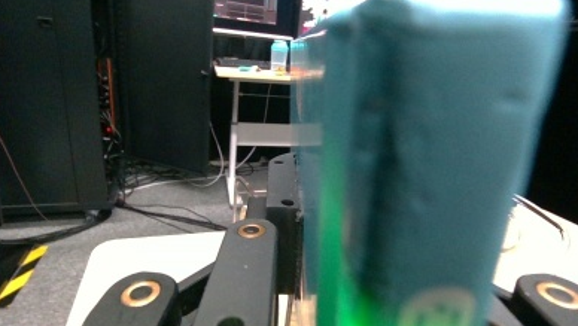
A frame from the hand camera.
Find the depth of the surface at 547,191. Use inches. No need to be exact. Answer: 48 in
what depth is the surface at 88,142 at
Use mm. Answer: 1400 mm
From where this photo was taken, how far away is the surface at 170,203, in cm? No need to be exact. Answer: 179 cm
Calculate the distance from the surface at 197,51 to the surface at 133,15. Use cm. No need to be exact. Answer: 40 cm
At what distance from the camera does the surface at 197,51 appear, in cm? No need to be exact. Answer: 167 cm
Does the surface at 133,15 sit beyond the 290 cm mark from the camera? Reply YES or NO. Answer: NO
